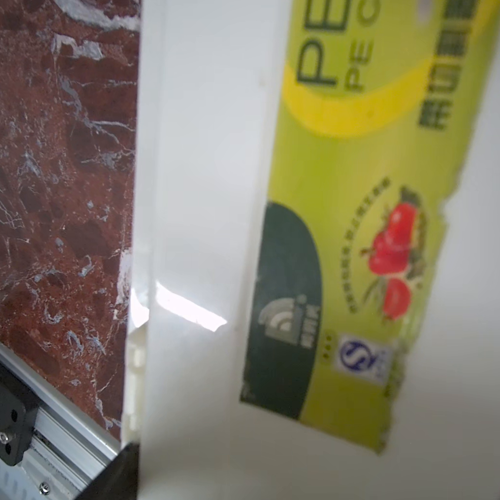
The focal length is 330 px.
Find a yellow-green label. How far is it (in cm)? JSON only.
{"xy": [390, 39], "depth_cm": 4.7}
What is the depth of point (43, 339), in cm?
23.5
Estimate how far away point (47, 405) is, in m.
0.247
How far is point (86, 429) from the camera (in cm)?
23.8
